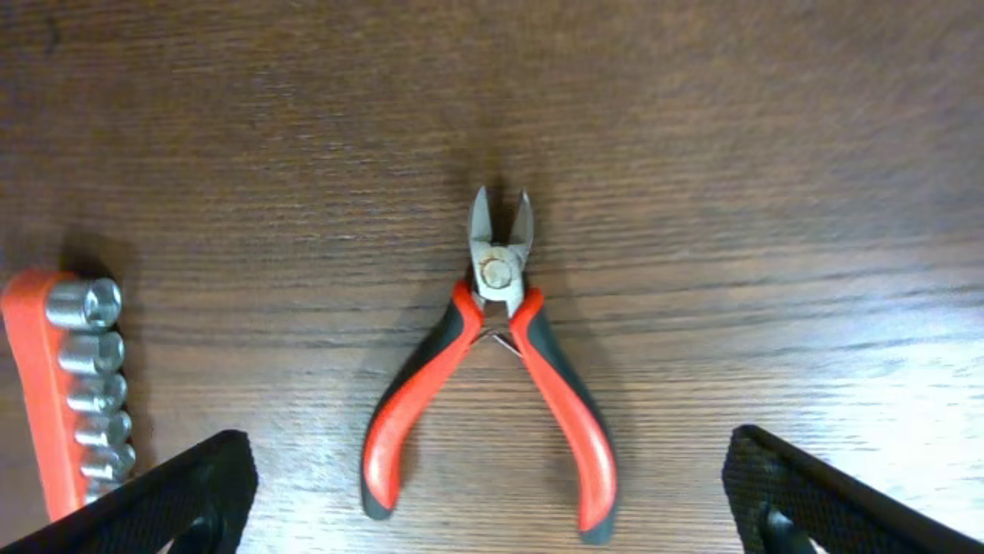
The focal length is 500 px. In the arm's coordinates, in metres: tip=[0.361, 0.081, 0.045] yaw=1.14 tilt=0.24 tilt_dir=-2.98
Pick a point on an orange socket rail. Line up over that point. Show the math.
Orange socket rail: at (36, 337)
Spot straight below the gripper: (512, 352)
Error right in the picture ≈ -0.135 m
Error up in the picture ≈ 0.003 m
Picture right, in the arm's axes = (cos(yaw), sin(yaw)) = (cos(1.14), sin(1.14)) = (0.418, 0.909)
Picture up, in the arm's axes = (-sin(yaw), cos(yaw)) = (-0.909, 0.418)
Move = error right · picture right + error up · picture up = -0.135 · (0.418, 0.909) + 0.003 · (-0.909, 0.418) = (-0.059, -0.121) m
Target = tip + move = (0.361, 0.081) + (-0.059, -0.121) = (0.302, -0.040) m
Length of the move = √((-0.059)² + (-0.121)²) = 0.135 m
Lined up already (within 0.02 m)? 0.135 ≥ 0.02, so no
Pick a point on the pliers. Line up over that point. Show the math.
Pliers: at (494, 283)
Spot straight below the gripper: (512, 352)
Error right in the picture ≈ -0.005 m
Error up in the picture ≈ 0.022 m
Picture right, in the arm's axes = (cos(yaw), sin(yaw)) = (cos(1.14), sin(1.14)) = (0.418, 0.909)
Picture up, in the arm's axes = (-sin(yaw), cos(yaw)) = (-0.909, 0.418)
Move = error right · picture right + error up · picture up = -0.005 · (0.418, 0.909) + 0.022 · (-0.909, 0.418) = (-0.022, 0.005) m
Target = tip + move = (0.361, 0.081) + (-0.022, 0.005) = (0.339, 0.086) m
Length of the move = √((-0.022)² + 0.005²) = 0.023 m
Lined up already (within 0.02 m)? 0.023 ≥ 0.02, so no
